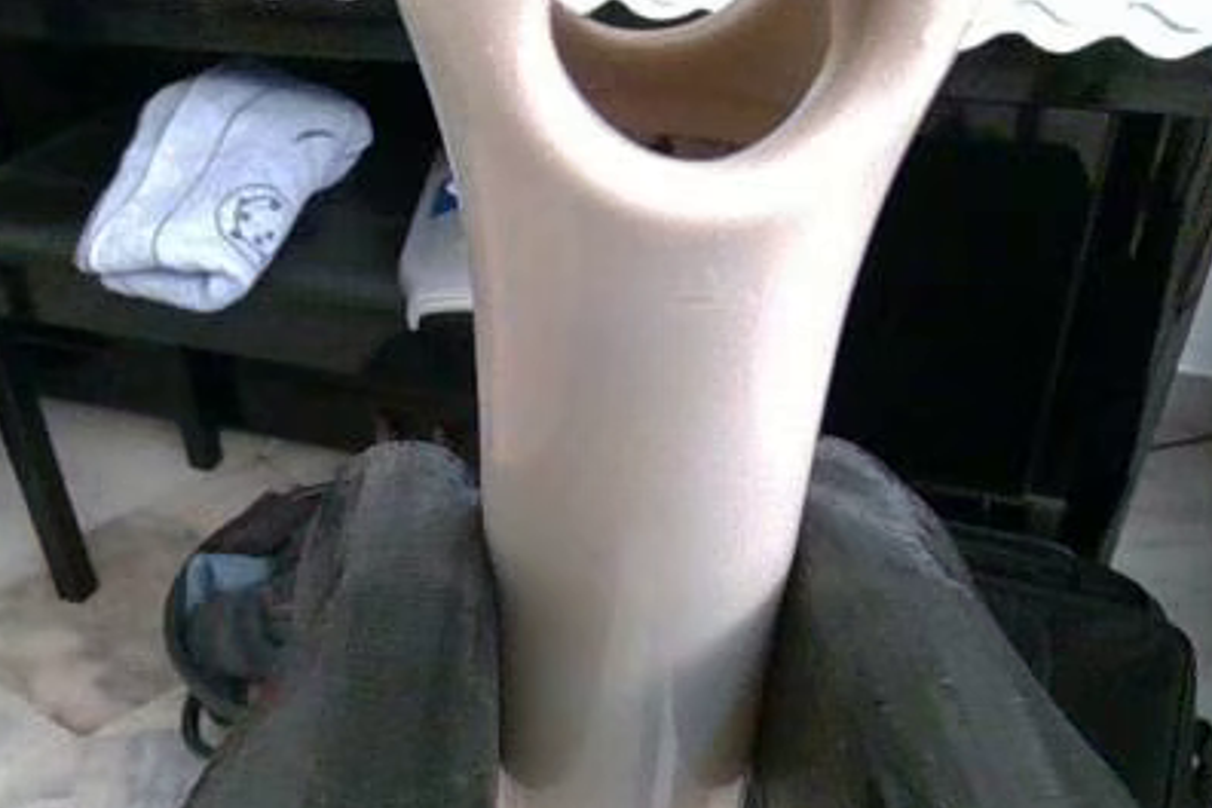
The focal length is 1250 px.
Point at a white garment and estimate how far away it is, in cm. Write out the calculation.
Location: (243, 142)
Opposite edges: (143, 295), (289, 76)
Span in pixels = sqrt((289 - 143)**2 + (295 - 76)**2) = 263 px
Actual span ~ 21.3 cm
Distance from the camera = focal length * actual span / span in pixels = 1250 * 21.3 / 263 = 101.2 cm
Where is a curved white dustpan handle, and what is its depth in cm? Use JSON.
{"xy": [662, 301], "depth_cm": 6.4}
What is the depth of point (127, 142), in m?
1.17
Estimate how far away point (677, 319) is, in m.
0.07
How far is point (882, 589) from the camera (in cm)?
7.6
